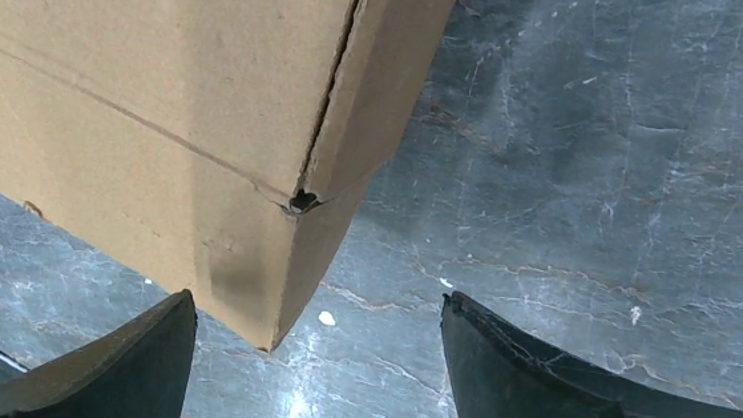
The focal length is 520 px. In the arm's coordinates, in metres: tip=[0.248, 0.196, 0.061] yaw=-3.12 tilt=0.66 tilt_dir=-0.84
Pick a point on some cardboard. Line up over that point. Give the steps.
Cardboard: pixel (192, 92)
Where the gripper would land: (379, 243)
Offset right in the picture ≈ -0.024 m
Offset up in the picture ≈ 0.061 m
Picture right, in the arm's axes = (cos(yaw), sin(yaw)) = (cos(-3.12), sin(-3.12)) = (-1.000, -0.022)
Picture up, in the arm's axes = (-sin(yaw), cos(yaw)) = (0.022, -1.000)
Move = offset right · picture right + offset up · picture up = -0.024 · (-1.000, -0.022) + 0.061 · (0.022, -1.000) = (0.025, -0.060) m
Target = tip + move = (0.248, 0.196) + (0.025, -0.060) = (0.273, 0.136) m
Distance to move = √(0.025² + (-0.060)²) = 0.065 m
Lined up already (within 0.02 m)? 0.065 ≥ 0.02, so no
